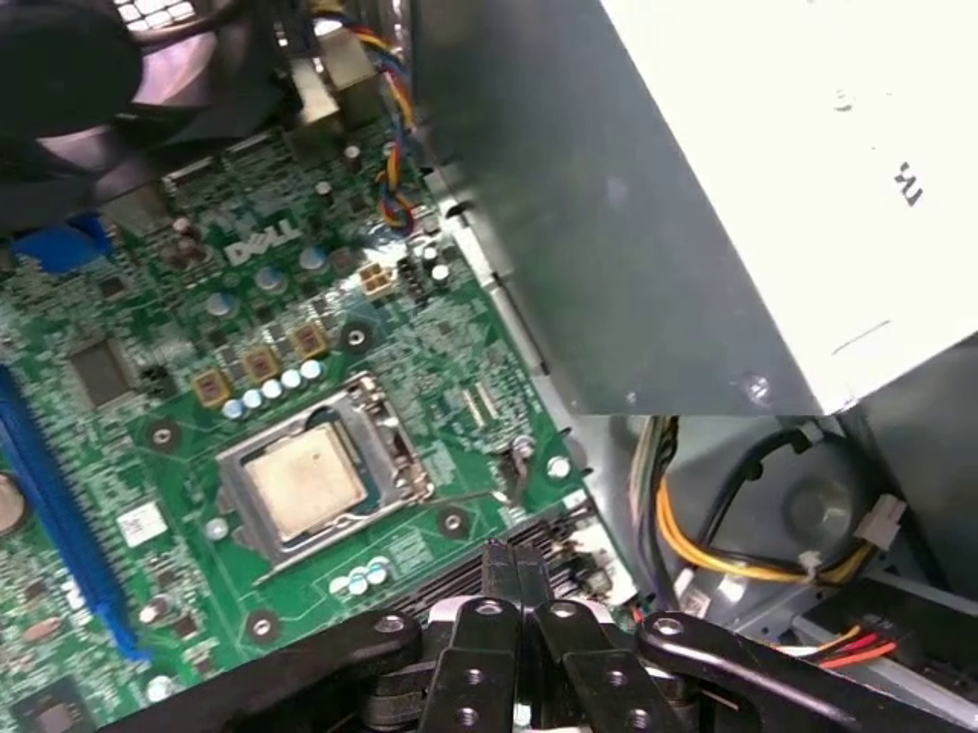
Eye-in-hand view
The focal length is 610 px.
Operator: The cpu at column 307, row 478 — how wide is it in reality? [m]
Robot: I'd say 0.033 m.
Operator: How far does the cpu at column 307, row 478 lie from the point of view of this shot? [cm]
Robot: 21.0 cm, roughly.
